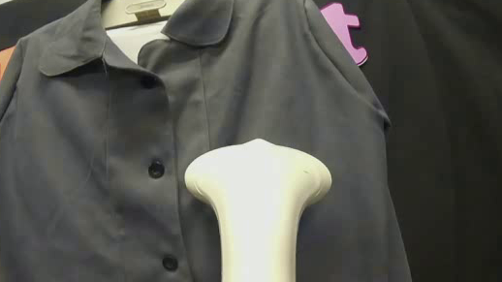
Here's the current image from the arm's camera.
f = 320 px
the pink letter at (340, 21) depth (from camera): 101.8 cm.
